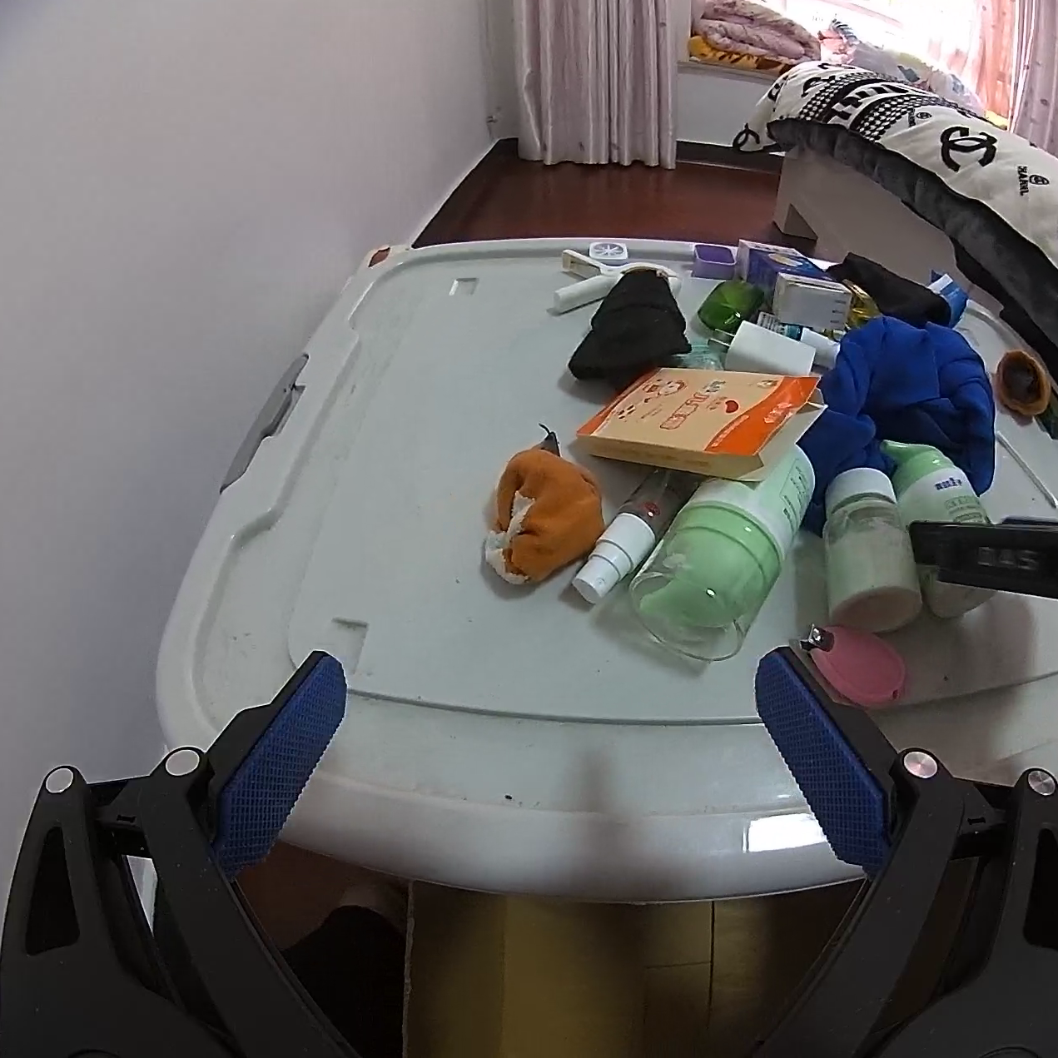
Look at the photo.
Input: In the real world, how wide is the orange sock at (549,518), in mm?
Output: Probably around 56 mm.
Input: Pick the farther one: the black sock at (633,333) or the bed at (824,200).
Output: I think the bed.
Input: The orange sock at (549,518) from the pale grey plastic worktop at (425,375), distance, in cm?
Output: It comes to 15.6 cm.
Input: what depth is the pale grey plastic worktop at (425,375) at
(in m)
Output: I'd say 0.303 m.
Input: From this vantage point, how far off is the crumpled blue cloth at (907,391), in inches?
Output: 8.3 in from the camera.
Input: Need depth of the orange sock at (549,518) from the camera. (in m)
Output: 0.199 m, roughly.
